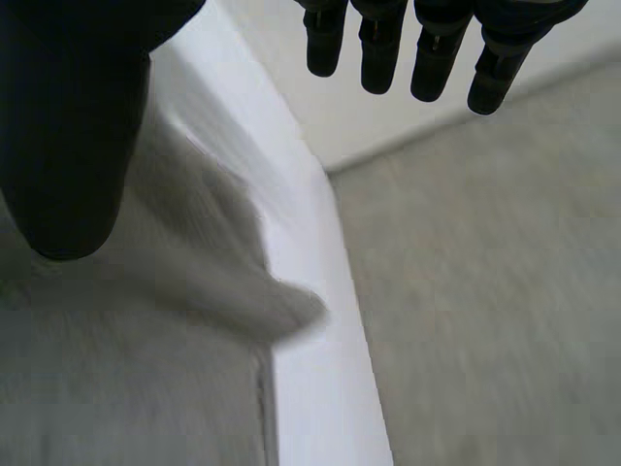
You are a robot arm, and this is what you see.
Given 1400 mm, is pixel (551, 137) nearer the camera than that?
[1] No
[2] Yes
2

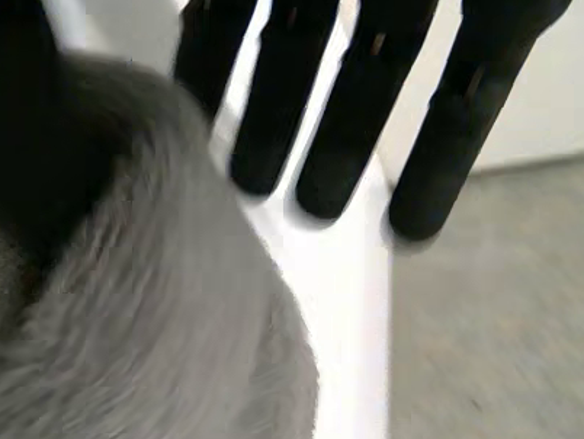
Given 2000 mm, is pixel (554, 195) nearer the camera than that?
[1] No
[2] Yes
2

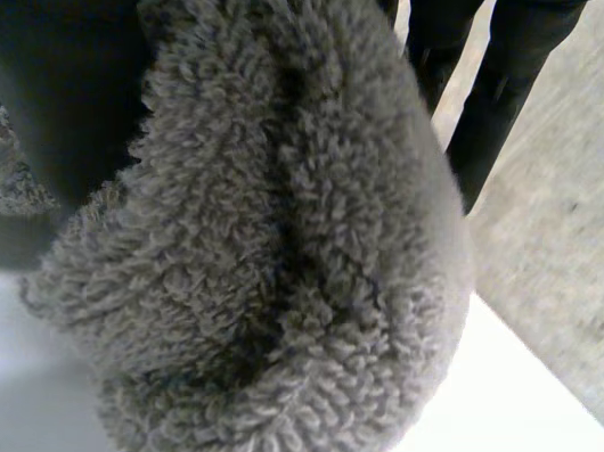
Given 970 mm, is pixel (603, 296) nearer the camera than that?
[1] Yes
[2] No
1

